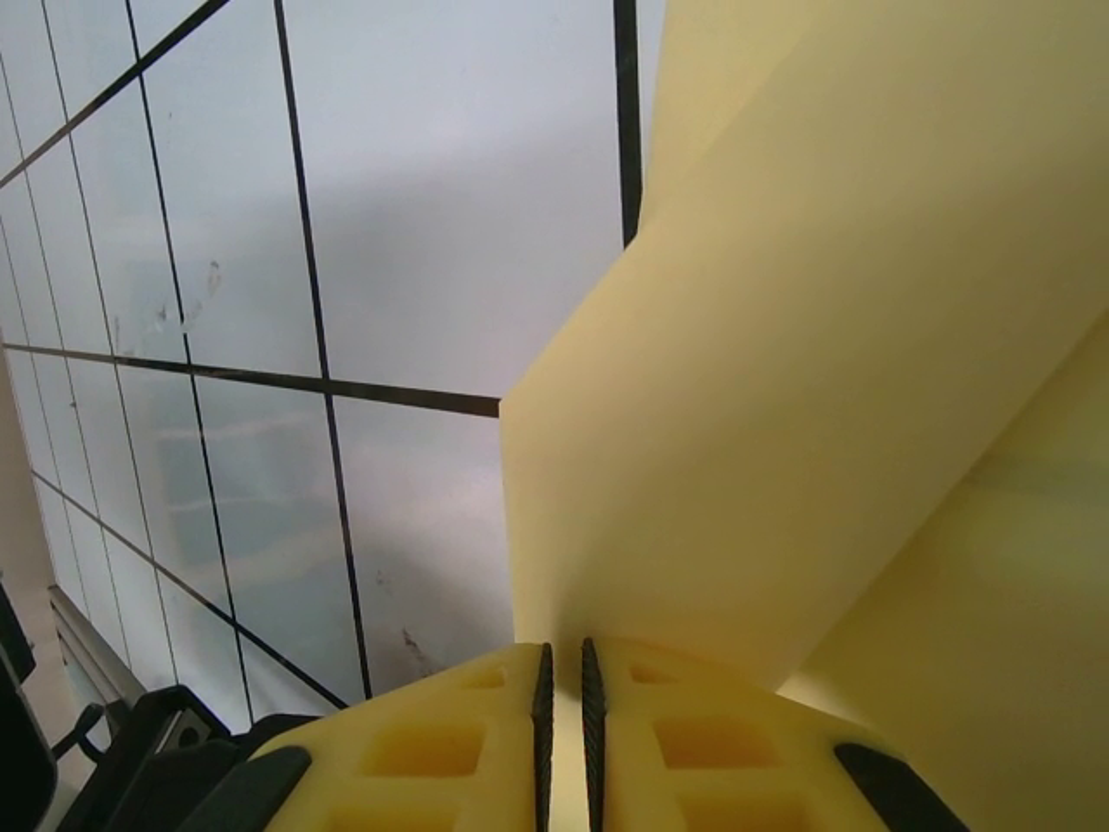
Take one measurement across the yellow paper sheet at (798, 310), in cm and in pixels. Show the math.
True size ~ 4.7 cm
Opposite edges: (665, 197), (972, 460)
Apparent size = sqrt((972 - 665)**2 + (460 - 197)**2) = 404 px
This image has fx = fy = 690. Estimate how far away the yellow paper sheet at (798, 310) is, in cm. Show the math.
Distance = focal length * true size / apparent size = 690 * 4.7 / 404 = 8.0 cm
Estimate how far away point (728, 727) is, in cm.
6.9
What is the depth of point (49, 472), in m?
0.490
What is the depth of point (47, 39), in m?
0.286
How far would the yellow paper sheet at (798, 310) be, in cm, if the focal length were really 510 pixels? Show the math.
Distance = focal length * true size / apparent size = 510 * 4.7 / 404 = 5.9 cm
